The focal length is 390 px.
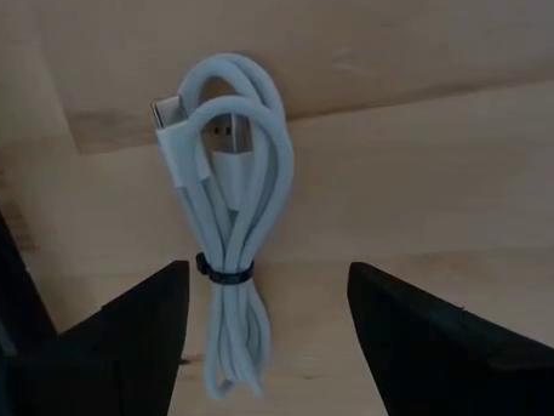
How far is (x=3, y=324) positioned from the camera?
14.6 centimetres

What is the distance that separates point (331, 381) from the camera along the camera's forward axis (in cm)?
15.8

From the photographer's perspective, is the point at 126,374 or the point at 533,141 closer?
the point at 126,374

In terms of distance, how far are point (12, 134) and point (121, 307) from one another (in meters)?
0.095

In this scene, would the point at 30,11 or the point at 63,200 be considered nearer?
the point at 30,11

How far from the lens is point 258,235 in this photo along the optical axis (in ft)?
0.378

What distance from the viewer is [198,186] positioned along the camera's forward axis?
0.359 feet

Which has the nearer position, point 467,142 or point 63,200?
point 467,142

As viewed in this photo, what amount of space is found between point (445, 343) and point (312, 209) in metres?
0.066

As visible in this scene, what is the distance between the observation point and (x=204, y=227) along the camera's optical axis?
11.3 cm

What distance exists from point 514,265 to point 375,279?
0.198 feet

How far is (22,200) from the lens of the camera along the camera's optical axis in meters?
0.139

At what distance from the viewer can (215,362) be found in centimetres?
13.3

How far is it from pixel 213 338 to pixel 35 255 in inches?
3.27

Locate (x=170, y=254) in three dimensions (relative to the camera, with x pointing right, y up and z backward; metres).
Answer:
(-0.039, -0.017, -0.141)

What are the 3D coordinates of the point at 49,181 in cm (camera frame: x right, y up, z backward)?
(-8.3, 1.0, -13.4)

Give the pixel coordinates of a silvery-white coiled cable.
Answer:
(229, 174)

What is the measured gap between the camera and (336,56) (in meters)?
0.107
